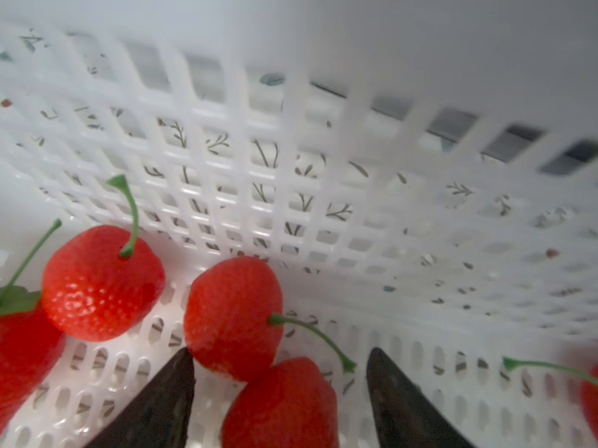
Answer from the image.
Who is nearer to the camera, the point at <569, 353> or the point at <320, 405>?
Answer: point at <320, 405>
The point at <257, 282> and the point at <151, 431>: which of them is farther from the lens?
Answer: point at <257, 282>
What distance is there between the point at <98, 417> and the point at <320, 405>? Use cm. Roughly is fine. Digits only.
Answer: 9
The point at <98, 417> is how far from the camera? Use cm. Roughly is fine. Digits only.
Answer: 10
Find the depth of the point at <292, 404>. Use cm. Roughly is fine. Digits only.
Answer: 8
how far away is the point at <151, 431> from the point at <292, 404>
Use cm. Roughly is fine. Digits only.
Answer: 4
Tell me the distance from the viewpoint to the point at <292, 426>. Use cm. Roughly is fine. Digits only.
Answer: 8
